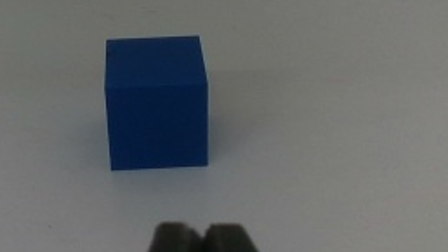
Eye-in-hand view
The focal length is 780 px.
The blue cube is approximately 5cm in width.
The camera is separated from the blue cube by 38cm.
